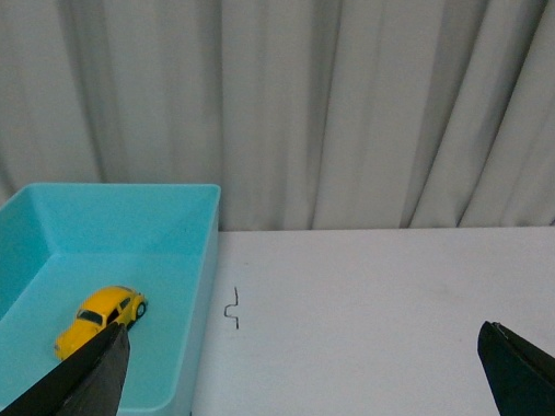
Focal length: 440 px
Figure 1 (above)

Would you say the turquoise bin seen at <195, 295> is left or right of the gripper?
left
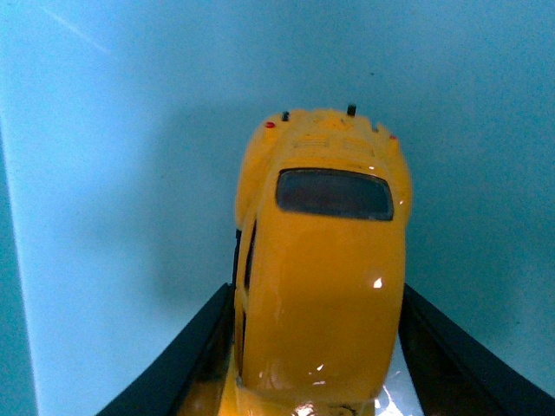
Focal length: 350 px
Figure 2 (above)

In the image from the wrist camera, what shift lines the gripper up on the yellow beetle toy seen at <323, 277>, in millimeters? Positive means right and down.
(1, -19)
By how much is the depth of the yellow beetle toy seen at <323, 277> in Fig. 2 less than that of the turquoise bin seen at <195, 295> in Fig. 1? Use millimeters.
270
